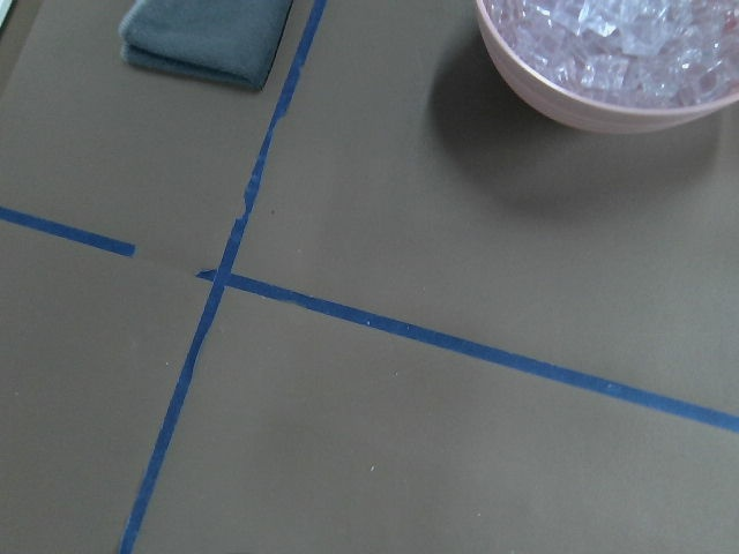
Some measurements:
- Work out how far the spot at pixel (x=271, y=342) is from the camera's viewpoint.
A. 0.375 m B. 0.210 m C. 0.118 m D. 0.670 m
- A
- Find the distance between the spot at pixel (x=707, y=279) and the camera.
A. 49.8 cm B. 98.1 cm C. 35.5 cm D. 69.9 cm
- C
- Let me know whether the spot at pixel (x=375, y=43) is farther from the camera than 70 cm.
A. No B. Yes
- A
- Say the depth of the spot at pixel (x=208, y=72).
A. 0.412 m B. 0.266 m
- A
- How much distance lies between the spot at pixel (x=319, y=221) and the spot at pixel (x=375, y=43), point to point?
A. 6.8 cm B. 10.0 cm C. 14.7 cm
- C
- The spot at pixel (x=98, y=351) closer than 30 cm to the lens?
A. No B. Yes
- A
